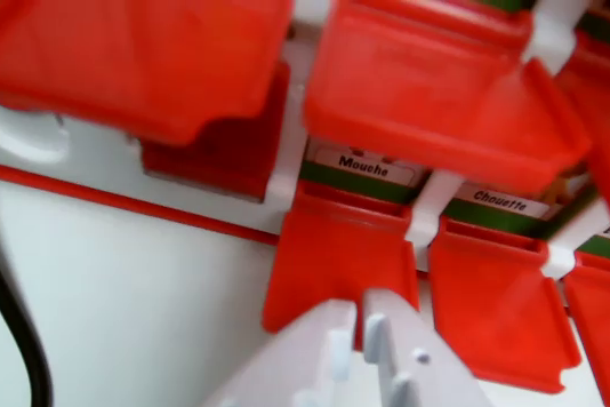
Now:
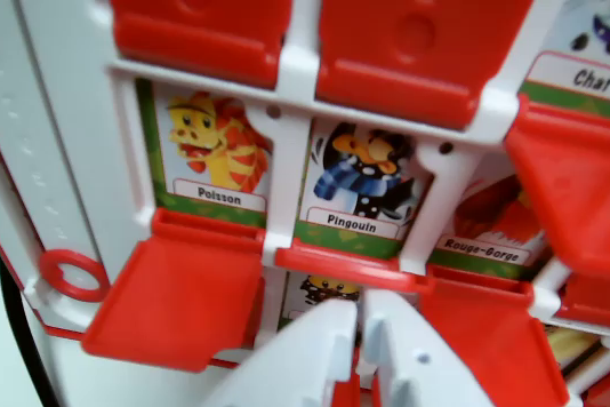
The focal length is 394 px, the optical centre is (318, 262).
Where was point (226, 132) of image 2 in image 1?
out of view
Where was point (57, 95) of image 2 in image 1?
out of view
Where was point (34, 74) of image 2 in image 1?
out of view
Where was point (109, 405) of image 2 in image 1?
[69, 278]
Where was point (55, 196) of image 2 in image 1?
out of view
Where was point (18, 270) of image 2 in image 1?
out of view
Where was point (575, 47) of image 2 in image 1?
out of view
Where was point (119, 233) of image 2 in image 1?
out of view
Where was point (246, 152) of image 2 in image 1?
out of view
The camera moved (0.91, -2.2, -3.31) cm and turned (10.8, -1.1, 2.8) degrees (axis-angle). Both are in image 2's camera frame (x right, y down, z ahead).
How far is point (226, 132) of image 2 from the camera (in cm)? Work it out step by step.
Match in image 1: out of view, so can't triangulate
Depth ≈ 7.8 cm
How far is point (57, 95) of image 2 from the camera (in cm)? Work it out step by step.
Match in image 1: out of view, so can't triangulate
Depth ≈ 6.8 cm
